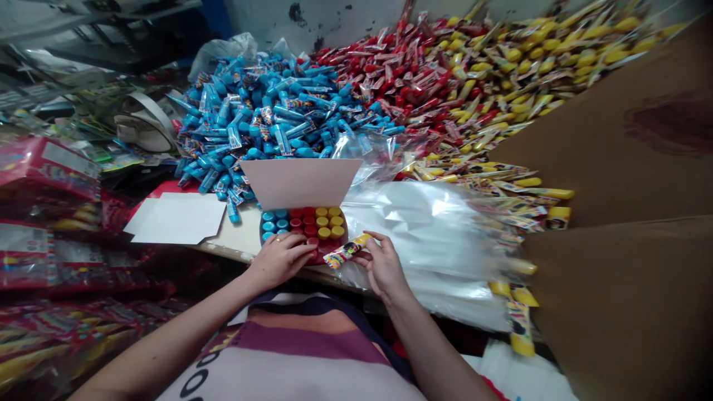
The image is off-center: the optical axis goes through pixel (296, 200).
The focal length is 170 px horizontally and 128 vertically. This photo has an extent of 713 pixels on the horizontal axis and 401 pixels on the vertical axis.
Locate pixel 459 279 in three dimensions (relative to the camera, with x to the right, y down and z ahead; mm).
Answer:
(327, 211, 349)

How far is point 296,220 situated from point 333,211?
0.290ft

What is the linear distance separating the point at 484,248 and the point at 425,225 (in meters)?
0.115

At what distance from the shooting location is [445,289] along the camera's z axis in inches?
13.83

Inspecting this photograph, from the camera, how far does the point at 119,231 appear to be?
18.02 inches

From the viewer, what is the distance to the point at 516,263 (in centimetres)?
34.0

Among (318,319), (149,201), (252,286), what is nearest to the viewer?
(252,286)

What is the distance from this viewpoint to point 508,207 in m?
0.408

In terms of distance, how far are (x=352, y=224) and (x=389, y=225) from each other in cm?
8.6

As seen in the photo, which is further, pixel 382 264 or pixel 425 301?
pixel 425 301

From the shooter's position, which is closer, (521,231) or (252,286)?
(252,286)

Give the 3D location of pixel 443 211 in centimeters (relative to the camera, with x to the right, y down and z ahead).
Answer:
(35.0, 3.4, 41.7)

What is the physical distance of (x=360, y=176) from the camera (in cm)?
47.2

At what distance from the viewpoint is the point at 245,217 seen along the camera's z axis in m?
0.504

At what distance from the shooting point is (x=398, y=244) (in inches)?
15.74

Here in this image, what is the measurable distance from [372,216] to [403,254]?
129mm

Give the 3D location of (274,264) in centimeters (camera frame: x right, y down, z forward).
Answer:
(-3.6, 13.4, 27.3)

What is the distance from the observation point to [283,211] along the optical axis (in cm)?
38.6

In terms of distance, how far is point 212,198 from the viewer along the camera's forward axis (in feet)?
1.728

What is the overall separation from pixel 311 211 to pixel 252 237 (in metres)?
0.207

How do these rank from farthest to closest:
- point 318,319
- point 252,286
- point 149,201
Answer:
point 149,201 > point 318,319 > point 252,286

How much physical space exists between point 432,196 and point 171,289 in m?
0.886

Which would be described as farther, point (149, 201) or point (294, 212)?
point (149, 201)
